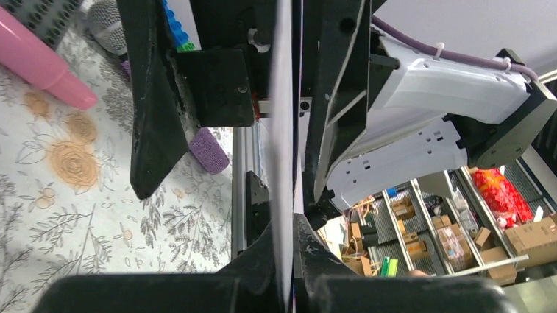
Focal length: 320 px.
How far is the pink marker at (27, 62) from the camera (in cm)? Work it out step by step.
Real size ≈ 3.1 cm
Edge pixels: (18, 74), (44, 44)
Apparent size = √((44 - 18)² + (74 - 44)²) = 40 px
Distance = focal length × real size / apparent size = 320 × 3.1 / 40 = 24.8 cm
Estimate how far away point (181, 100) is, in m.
0.180
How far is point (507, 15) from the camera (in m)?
0.653
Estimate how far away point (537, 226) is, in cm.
334.0
